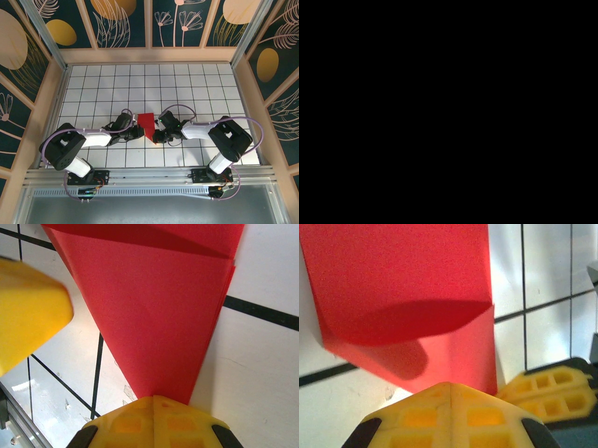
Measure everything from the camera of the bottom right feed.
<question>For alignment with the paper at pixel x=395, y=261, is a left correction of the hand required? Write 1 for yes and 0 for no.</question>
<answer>1</answer>
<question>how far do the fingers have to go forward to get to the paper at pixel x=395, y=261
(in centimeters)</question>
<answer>2.5</answer>
